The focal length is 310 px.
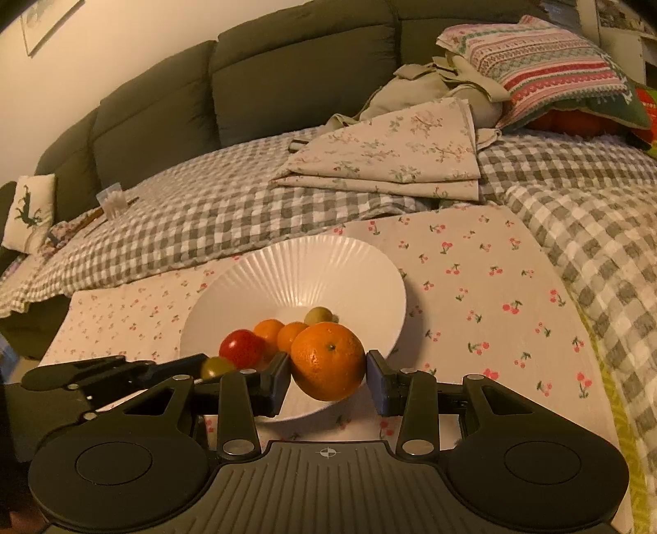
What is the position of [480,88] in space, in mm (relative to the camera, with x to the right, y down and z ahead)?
(249, -323, 386)

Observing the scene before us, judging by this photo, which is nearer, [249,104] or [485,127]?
[485,127]

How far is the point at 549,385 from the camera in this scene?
171 millimetres

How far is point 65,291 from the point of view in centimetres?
50.9

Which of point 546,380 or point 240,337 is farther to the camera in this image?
point 240,337

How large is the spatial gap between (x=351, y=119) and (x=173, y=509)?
0.726m

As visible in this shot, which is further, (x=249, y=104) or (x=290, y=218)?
(x=249, y=104)

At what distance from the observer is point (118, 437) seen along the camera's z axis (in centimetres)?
5.1

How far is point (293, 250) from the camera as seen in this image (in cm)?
33.9

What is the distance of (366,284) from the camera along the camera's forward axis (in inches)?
11.08

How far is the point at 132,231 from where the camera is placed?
0.483 meters

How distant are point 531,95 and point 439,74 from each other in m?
0.232

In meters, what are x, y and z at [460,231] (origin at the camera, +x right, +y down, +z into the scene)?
(0.147, -0.060, 0.319)

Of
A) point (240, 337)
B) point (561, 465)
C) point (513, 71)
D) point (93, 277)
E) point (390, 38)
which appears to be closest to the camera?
point (561, 465)

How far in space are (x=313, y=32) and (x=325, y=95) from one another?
21.6 cm

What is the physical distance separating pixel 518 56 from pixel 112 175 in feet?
4.246

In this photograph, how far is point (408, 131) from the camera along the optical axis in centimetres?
45.9

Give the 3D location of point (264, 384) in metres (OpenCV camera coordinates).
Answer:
(-0.022, 0.033, 0.097)

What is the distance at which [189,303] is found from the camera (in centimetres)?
37.3

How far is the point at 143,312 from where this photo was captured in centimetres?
39.2

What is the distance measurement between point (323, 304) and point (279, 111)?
69.4 centimetres

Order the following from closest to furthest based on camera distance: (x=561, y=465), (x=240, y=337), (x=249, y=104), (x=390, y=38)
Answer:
(x=561, y=465) → (x=240, y=337) → (x=390, y=38) → (x=249, y=104)

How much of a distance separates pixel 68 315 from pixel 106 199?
1.013 ft
